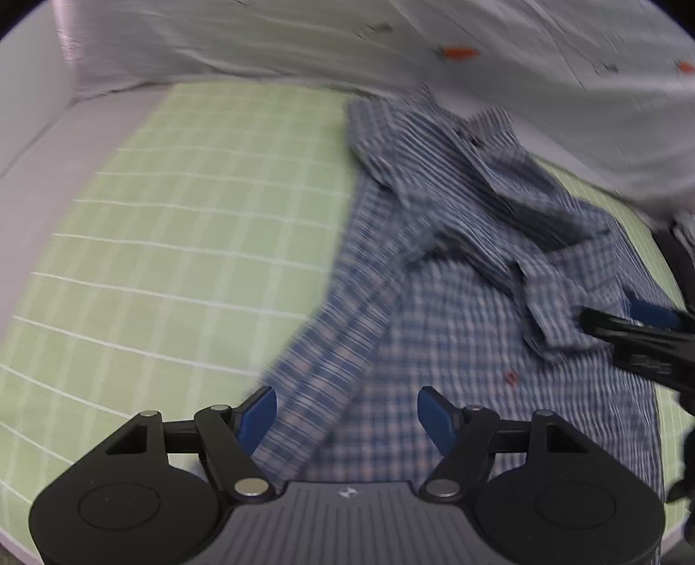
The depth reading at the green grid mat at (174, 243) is twenty-four centimetres.
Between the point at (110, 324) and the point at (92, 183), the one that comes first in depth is the point at (110, 324).
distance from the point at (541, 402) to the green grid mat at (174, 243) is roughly thirty-four centimetres
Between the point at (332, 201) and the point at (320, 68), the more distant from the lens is the point at (320, 68).
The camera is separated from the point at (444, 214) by twenty-eight centimetres.
